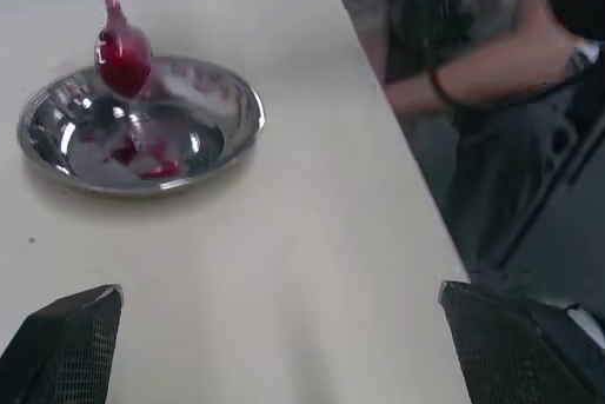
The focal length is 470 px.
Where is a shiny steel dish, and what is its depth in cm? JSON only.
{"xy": [159, 141], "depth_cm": 28.1}
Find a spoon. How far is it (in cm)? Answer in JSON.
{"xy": [123, 47], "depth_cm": 22.7}
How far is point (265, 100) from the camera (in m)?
0.322
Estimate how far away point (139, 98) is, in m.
0.305
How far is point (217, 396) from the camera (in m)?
0.177
